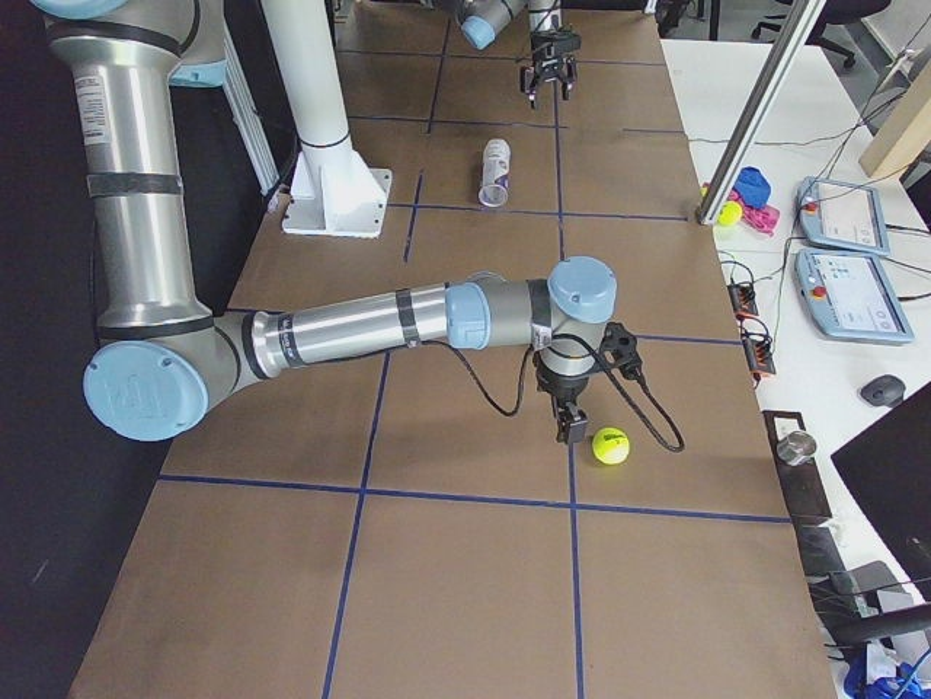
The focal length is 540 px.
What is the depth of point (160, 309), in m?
0.573
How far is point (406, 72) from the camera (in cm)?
187.4
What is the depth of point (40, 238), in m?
0.792
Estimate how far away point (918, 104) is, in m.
1.536
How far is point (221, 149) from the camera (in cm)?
137.2
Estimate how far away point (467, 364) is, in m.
1.182
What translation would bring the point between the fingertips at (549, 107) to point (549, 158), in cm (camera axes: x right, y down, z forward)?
3.7, 5.0, 23.5
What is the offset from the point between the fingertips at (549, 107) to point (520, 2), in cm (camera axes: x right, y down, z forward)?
-8.5, -20.7, -9.8
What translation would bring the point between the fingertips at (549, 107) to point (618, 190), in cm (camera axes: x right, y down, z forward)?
22.1, 17.1, 14.6
